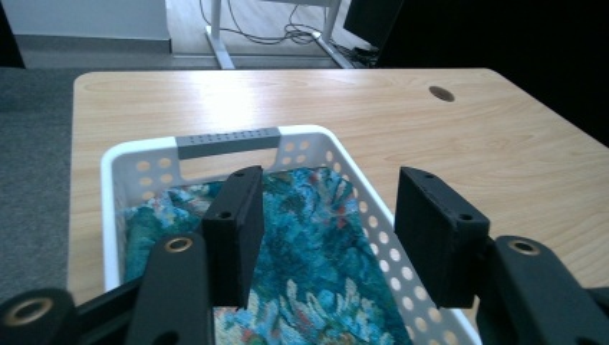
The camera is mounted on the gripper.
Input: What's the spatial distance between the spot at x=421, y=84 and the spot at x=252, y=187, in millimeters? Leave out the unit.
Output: 556
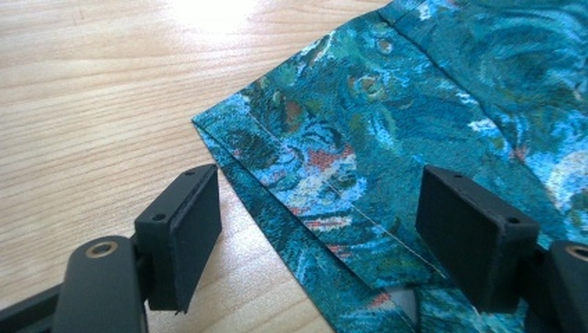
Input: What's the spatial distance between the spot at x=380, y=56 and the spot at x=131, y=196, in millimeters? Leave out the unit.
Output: 133
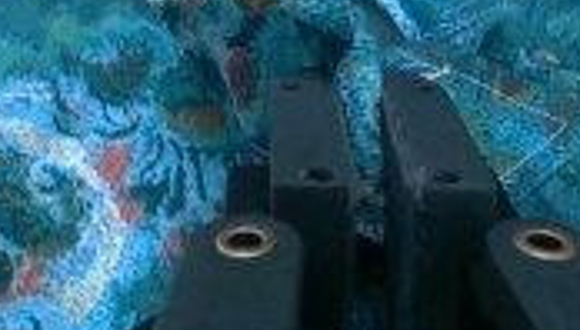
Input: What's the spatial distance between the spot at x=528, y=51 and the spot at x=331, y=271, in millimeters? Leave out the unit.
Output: 147
